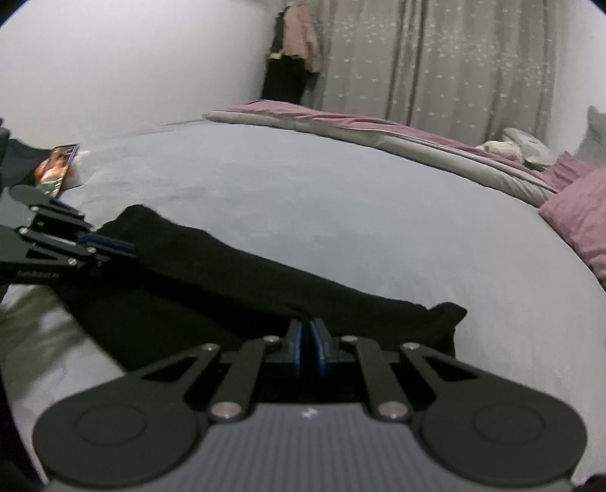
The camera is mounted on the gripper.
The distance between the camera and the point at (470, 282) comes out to 292 mm.
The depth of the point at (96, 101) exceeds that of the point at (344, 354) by 1083 mm.
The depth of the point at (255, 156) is 666 mm.
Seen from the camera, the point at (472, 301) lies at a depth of 260 mm.
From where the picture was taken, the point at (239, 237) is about 315 mm away.
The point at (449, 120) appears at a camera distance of 1976 mm.
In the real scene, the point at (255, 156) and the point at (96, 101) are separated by 1485 mm, point to point.
